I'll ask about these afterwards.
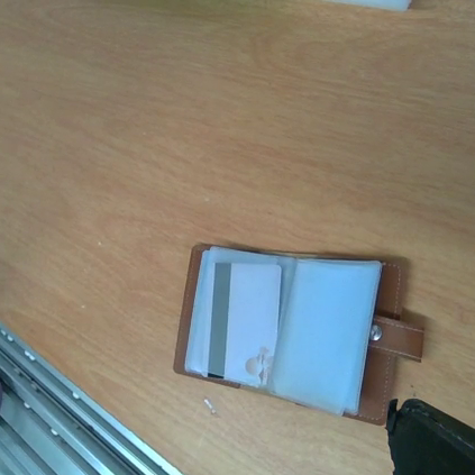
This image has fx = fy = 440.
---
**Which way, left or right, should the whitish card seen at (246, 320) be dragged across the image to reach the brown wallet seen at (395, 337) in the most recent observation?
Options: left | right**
right

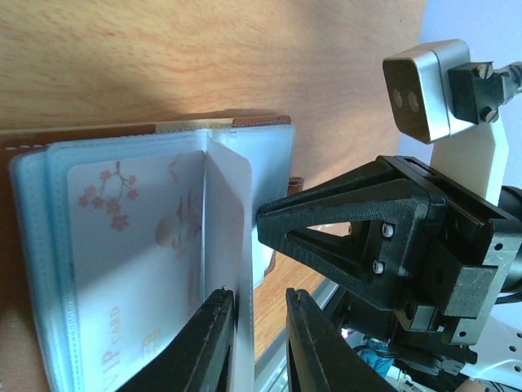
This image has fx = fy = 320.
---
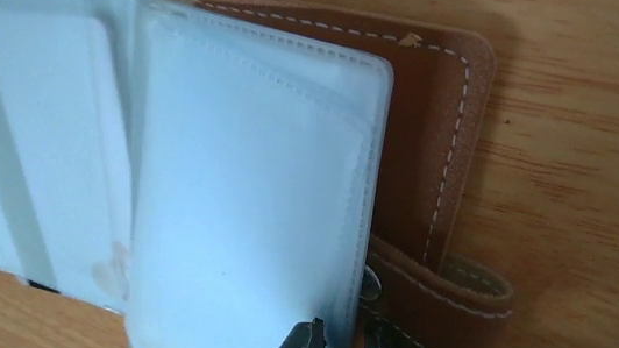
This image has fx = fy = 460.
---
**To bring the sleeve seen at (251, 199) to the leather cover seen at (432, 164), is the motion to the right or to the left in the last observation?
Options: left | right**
right

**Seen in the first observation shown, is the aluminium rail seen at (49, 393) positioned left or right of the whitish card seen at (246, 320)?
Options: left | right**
left

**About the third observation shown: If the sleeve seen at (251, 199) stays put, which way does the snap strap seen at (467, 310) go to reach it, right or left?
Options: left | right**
left

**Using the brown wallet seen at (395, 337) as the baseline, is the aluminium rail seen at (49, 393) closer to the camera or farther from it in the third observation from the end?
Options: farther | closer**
farther

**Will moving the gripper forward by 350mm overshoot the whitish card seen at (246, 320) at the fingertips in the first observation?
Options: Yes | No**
Yes

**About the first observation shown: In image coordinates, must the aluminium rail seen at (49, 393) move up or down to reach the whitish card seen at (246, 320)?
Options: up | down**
up

